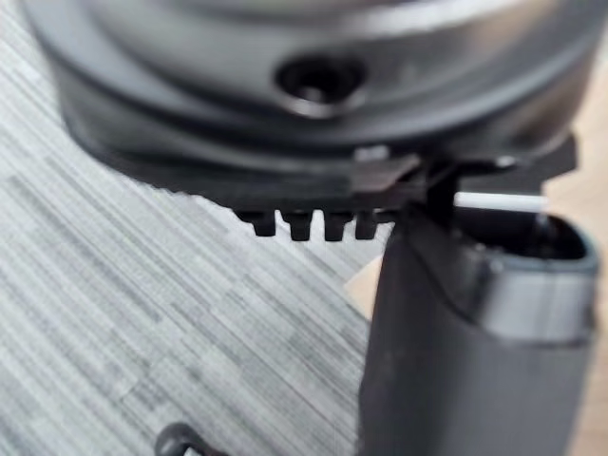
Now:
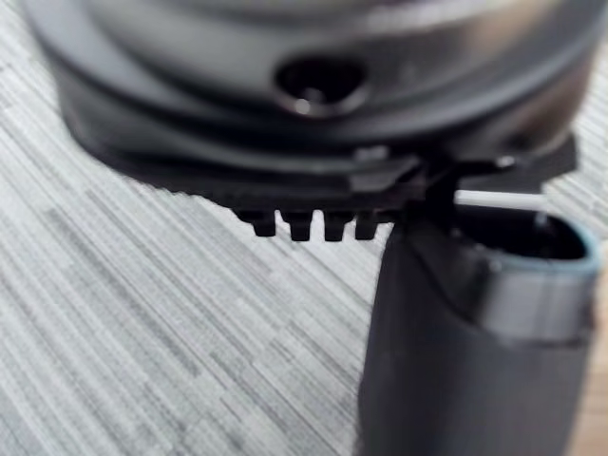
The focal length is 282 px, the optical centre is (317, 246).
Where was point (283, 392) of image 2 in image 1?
[238, 334]
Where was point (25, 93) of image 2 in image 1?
out of view
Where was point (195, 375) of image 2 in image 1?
[157, 321]
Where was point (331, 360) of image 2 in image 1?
[282, 307]
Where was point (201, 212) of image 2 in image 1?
hidden
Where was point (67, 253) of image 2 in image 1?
[31, 217]
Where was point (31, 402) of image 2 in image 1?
[9, 347]
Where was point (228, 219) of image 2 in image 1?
hidden
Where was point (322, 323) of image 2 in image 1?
[275, 276]
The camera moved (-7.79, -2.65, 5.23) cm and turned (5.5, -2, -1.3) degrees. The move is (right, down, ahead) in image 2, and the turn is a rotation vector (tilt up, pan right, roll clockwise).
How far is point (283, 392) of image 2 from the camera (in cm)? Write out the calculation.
Same point in image 1: (238, 334)
Lens distortion: small
Corrected for the turn = (238, 334) rotated by (-5.5, 2, 1.3) degrees = (244, 362)
Parallax in x = 244 - 283 = -39 px
Pixels from centre = 244 - 317 = -73 px
Depth = (focal length · move right - pixels from centre · move ahead) / parallax = (282 · (-7.79) - (-73) · 5.23) / (-39) = (-2196.78 - (-381.79)) / (-39) = -1814.99 / (-39) = 46.5 cm
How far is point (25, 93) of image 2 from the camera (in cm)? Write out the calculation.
Same point in image 1: out of view, so can't triangulate
Depth ≈ 60.1 cm
